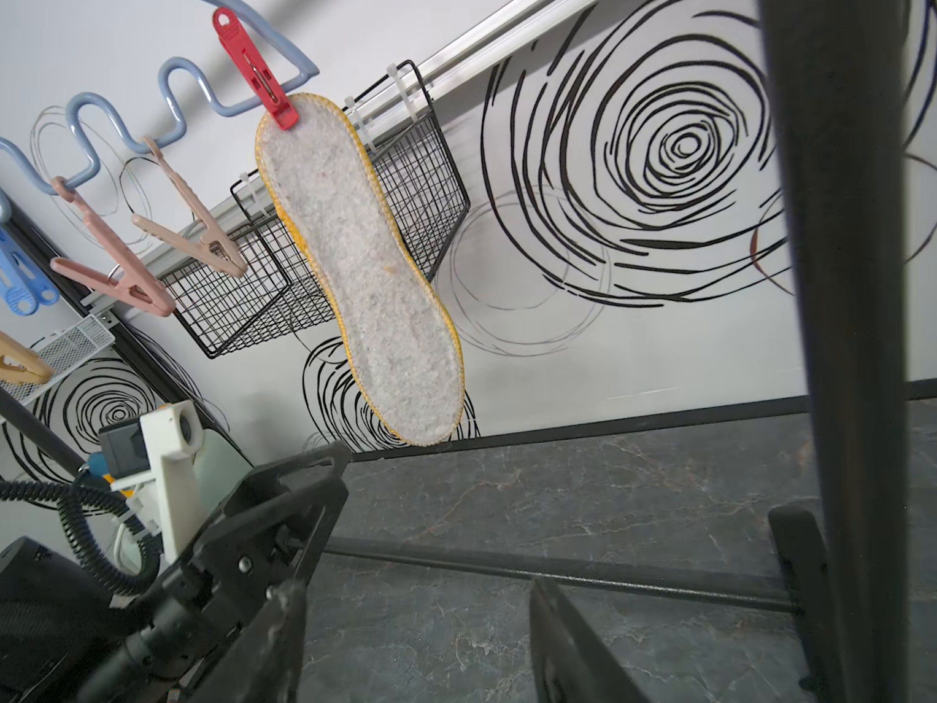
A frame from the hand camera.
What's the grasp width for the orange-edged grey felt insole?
2.2 in
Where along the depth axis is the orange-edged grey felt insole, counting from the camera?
9.4 in
